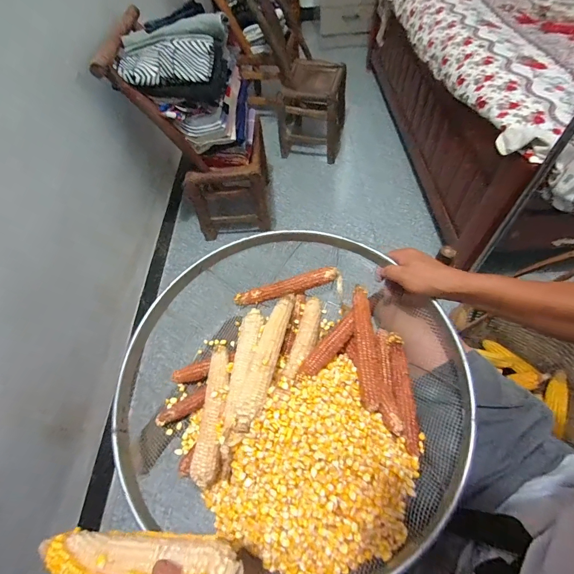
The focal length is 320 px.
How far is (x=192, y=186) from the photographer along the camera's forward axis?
3.501 ft

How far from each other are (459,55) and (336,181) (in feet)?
1.86

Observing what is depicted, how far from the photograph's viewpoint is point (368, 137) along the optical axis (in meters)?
1.59

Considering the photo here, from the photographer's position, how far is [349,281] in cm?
113.4

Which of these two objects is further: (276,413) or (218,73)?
(218,73)

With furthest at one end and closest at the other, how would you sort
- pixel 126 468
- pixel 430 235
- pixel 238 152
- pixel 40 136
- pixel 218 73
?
pixel 430 235, pixel 238 152, pixel 218 73, pixel 40 136, pixel 126 468

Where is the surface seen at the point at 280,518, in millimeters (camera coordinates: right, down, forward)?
(-8, 284, 390)

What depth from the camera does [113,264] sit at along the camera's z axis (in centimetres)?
92.2

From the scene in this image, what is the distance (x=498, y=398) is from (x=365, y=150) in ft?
4.43

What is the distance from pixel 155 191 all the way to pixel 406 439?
103.7cm

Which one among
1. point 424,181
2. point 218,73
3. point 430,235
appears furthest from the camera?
point 424,181

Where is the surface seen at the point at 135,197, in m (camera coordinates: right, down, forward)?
(-0.482, -0.286, 1.014)

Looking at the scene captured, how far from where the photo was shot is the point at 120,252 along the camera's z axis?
3.121 ft

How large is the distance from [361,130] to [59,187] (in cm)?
134.8

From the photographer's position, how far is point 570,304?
387 mm

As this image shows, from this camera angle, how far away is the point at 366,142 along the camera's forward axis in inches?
61.79

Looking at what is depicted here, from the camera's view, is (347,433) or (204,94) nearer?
(347,433)

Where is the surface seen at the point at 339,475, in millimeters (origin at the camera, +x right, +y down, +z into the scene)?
(69, 248, 418)

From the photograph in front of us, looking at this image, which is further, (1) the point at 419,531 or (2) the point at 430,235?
(2) the point at 430,235

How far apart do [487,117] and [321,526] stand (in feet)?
3.22

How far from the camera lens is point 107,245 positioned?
3.011 ft

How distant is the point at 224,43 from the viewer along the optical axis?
92.1 centimetres

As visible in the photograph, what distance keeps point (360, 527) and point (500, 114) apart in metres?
0.95
